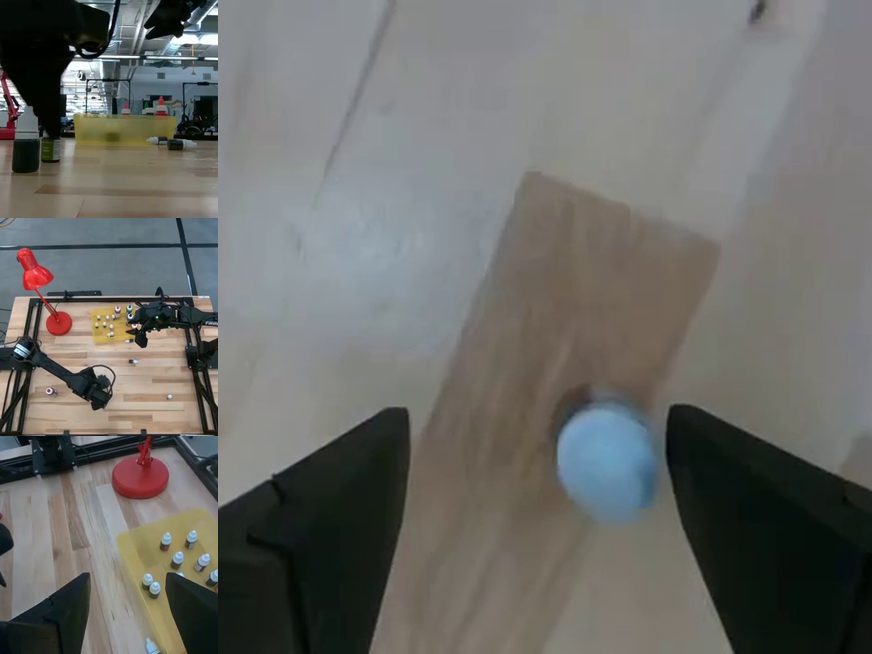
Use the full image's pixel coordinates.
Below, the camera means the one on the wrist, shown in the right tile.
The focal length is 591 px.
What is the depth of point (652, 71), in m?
0.123
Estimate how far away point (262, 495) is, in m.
0.071
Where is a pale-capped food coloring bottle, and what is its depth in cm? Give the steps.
Position in the image: (606, 460)
Edge pixels: (607, 401), (607, 522)
Span in the image = 522 - 401 = 121 px
Actual span ≈ 2.3 cm
Distance = focal length * actual span / span in the image = 591 * 2.3 / 121 = 11.2 cm
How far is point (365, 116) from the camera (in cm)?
13.1
